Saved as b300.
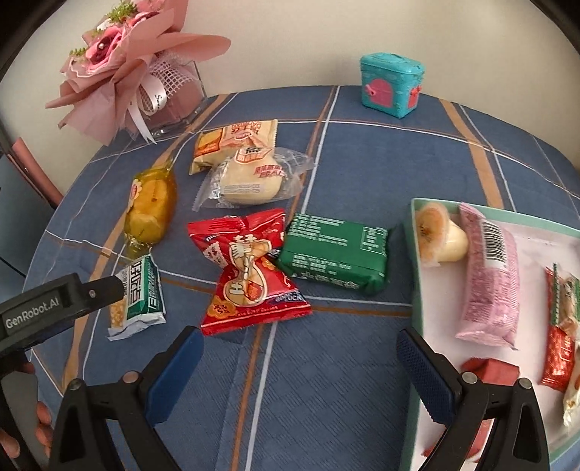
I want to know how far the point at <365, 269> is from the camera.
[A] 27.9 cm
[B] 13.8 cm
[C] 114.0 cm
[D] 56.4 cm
B
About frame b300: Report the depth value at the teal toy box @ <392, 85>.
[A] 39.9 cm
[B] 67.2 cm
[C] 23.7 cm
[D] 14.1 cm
C
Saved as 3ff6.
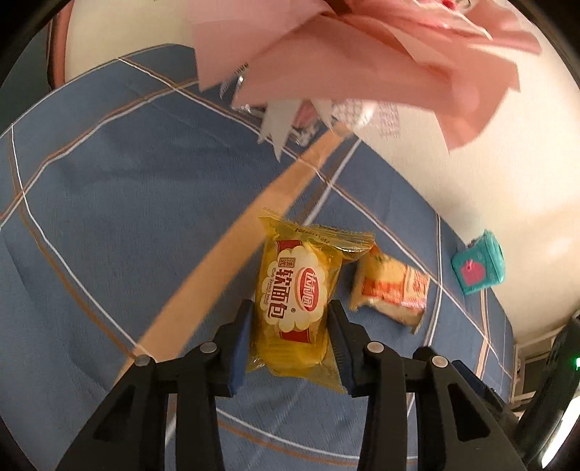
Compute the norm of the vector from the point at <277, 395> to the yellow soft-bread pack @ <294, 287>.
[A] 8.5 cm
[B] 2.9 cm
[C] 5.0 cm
A
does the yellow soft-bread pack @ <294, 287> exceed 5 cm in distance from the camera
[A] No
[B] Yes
B
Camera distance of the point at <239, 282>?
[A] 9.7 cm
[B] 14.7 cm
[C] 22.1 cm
B
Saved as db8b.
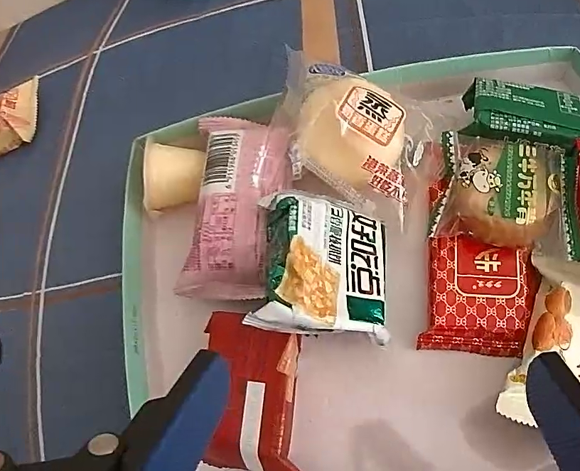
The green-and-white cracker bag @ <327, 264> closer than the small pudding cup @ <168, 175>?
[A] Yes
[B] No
A
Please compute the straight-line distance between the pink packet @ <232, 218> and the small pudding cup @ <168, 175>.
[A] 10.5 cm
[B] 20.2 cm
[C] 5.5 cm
C
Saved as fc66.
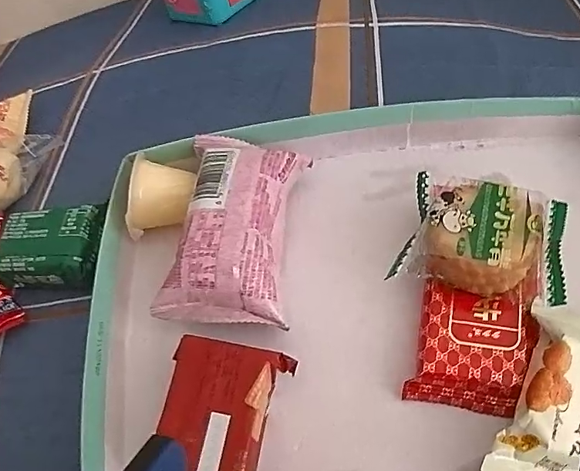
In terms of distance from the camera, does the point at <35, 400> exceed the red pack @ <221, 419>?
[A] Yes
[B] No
A
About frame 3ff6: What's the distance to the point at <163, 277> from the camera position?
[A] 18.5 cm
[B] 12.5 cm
B
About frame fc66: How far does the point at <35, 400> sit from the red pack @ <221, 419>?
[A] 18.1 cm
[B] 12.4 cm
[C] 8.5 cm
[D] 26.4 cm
B
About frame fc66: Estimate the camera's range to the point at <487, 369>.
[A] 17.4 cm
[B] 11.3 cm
A
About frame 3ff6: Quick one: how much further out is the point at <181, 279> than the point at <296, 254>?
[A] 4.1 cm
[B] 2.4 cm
B
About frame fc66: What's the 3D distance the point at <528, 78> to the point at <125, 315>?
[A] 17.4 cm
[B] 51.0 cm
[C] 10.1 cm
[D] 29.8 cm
D
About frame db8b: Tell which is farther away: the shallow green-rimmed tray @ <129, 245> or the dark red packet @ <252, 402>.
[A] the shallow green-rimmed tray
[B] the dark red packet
A
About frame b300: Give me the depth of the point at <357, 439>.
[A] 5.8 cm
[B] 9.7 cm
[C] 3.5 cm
B
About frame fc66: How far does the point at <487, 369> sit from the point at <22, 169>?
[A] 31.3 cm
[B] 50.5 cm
A
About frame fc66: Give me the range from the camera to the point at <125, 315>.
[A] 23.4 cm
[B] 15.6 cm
A
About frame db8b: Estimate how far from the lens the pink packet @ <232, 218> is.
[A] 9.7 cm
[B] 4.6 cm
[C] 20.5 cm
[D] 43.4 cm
C
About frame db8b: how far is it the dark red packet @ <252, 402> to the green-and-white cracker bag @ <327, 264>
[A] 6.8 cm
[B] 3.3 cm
A
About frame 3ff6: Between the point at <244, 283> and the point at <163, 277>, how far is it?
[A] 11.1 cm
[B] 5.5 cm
B
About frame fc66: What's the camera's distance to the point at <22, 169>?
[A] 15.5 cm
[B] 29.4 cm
B
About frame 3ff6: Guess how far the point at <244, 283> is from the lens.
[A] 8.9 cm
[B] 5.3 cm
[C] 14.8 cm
C
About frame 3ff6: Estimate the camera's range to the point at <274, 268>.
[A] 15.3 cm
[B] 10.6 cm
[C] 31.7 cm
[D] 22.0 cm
B
